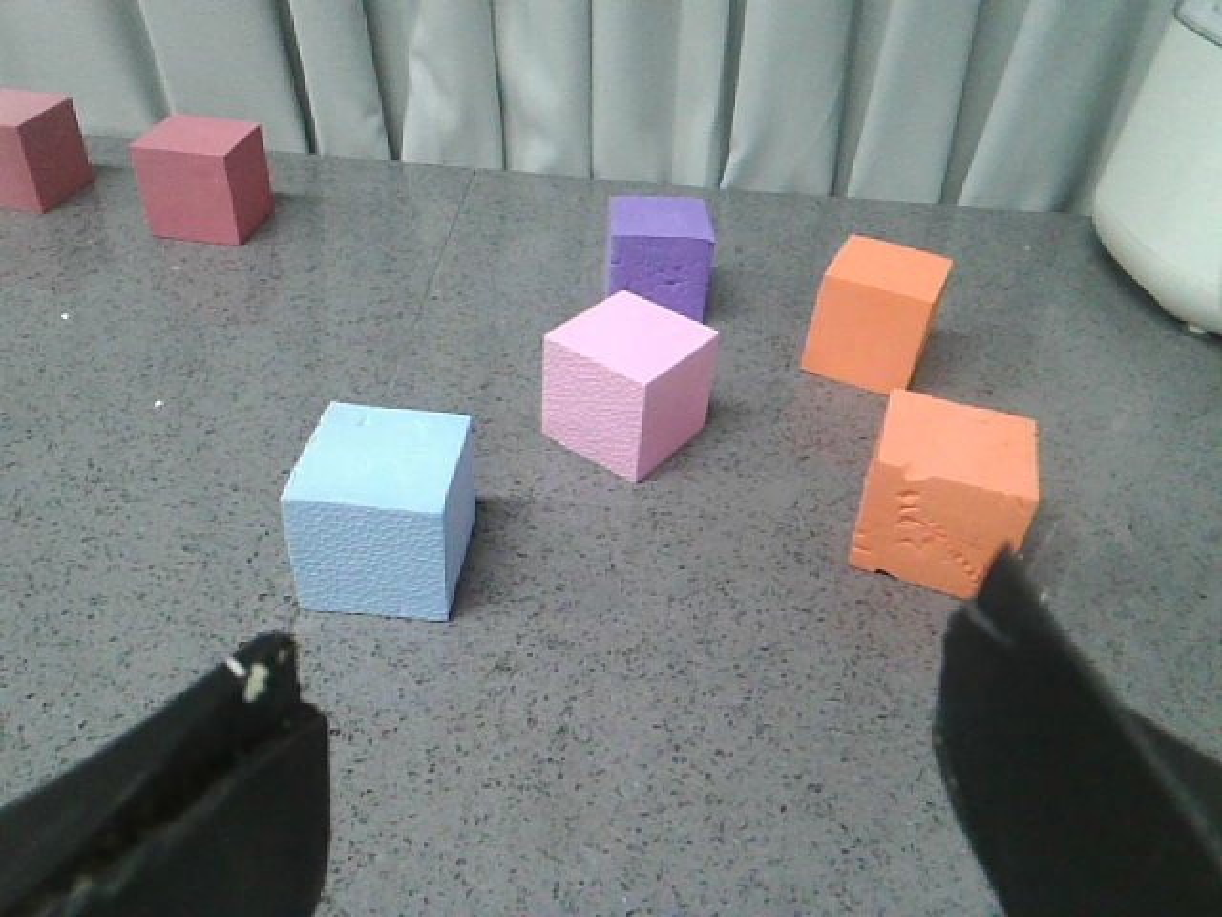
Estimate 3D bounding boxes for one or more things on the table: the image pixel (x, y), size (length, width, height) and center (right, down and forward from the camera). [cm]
- light blue cube: [379, 505]; [6.2, 5.8, 5.9]; [-8.9, 2.3, 38.1] cm

